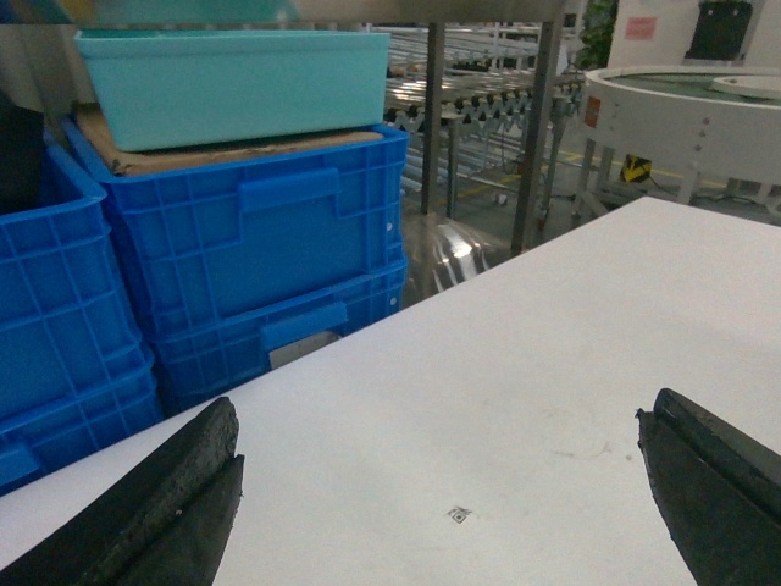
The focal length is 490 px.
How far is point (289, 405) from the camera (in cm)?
47.2
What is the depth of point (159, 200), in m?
0.424
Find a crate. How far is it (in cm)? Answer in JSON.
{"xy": [172, 88], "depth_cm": 47.1}
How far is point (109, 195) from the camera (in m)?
0.413
